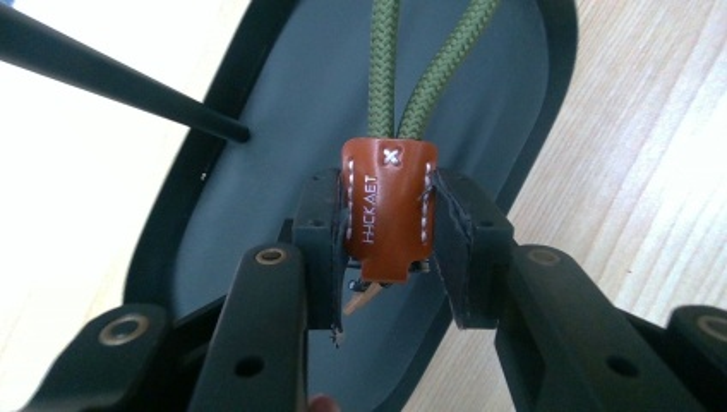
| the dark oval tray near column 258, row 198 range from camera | 21.2 centimetres |
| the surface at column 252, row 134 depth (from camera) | 21.2 centimetres |
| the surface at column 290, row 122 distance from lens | 20.9 centimetres |
